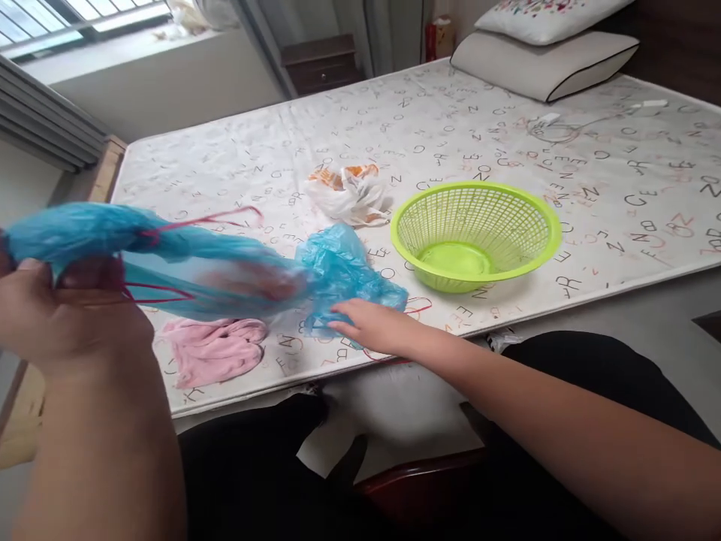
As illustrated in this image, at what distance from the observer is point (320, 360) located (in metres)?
0.51

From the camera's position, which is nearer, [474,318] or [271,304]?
[271,304]

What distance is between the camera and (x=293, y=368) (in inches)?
20.52

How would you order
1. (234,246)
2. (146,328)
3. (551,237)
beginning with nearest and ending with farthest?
(146,328), (551,237), (234,246)

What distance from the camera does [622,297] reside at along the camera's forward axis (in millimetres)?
968

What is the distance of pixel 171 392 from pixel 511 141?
1312 mm

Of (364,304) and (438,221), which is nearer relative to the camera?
(364,304)

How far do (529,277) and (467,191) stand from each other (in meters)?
0.30

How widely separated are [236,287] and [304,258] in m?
0.18

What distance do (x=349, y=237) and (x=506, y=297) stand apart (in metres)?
0.39

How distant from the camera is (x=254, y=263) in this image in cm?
40.7

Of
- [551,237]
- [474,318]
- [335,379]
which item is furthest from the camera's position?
[335,379]

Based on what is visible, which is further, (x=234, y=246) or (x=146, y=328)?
(x=234, y=246)

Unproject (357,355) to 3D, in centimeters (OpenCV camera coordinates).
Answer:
(-0.5, 23.8, 49.5)

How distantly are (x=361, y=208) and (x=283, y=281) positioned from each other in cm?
37.3

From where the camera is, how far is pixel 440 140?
0.80 m

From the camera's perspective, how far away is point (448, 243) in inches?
23.03

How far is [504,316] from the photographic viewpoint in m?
0.48

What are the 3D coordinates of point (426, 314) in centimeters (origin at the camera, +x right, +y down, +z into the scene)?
(15.0, 13.3, 51.6)

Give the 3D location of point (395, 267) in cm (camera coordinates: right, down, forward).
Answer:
(8.9, -1.0, 58.8)

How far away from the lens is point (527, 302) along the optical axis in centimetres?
48.3

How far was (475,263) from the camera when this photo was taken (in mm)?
548

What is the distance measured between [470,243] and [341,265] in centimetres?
32.2
